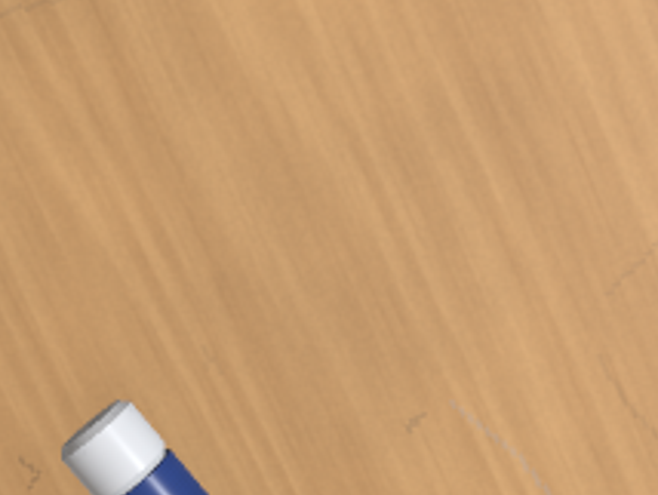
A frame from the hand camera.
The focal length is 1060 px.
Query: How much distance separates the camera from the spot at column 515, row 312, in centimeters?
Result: 13.2 cm
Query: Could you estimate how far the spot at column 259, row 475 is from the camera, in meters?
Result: 0.132 m
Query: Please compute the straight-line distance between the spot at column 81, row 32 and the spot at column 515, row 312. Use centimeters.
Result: 6.2 cm
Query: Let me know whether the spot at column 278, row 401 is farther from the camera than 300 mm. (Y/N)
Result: N
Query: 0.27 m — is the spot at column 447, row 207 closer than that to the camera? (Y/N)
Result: Y
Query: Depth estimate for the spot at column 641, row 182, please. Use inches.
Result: 5.2 in
